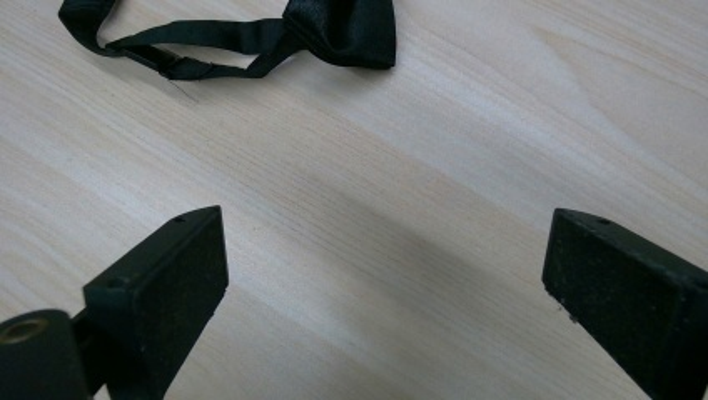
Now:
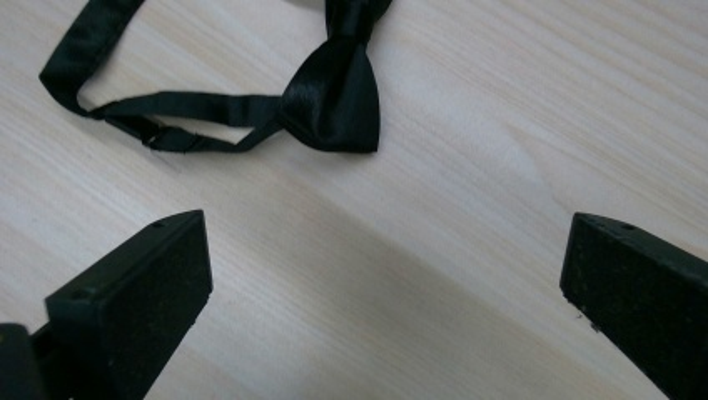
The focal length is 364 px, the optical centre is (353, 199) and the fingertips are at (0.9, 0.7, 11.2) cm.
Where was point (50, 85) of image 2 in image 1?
[70, 25]
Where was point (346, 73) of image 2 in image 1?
out of view
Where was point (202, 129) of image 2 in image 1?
[217, 59]
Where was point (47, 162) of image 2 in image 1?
[76, 104]
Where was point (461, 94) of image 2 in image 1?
out of view
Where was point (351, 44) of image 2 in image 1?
out of view
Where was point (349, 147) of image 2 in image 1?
[366, 62]
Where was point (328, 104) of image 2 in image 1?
[339, 10]
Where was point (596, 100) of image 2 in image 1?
out of view
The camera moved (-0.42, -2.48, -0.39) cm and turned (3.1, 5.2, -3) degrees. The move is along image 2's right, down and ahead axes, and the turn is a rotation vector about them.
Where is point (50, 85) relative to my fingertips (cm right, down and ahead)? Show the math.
Match in image 1: (70, 25)
Lens distortion: small
Corrected for the turn = (70, 25) rotated by (-3.1, -5.2, 3) degrees = (31, 20)
Shift in y = 20 − 85 = -65 px
Pixels from centre = 20 − 199 = -179 px
Depth = (focal length × move down − pixels from centre × move ahead) ÷ shift = (364 × (-2.48) − (-179) × (-0.39)) ÷ (-65) = (-902.72 − 69.81) ÷ (-65) = -972.53 ÷ (-65) = 15.0 cm
Right of the camera ≈ -12.6 cm
Down from the camera ≈ -4.8 cm
From the fingertips = (right, down, depth) − fingertips = (-12.6, -4.8, 15.0) − (0.9, 0.7, 11.2) = (-13.5, -5.5, 3.8) cm
Between the fingers? no
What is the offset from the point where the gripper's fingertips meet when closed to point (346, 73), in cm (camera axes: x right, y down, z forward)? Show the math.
Match in image 1: out of view, so can't triangulate
Estimated depth ≈ 14.0 cm
Right of the camera = (x − centre x) × depth ÷ focal length = (346 − 353) × 14.0 ÷ 364 = -0.3 cm
Down from the camera = (y − centre y) × depth ÷ focal length = (73 − 199) × 14.0 ÷ 364 = -4.8 cm
From the fingertips = (right, down, depth) − fingertips = (-0.3, -4.8, 14.0) − (0.9, 0.7, 11.2) = (-1.2, -5.5, 2.8) cm
Between the fingers? no
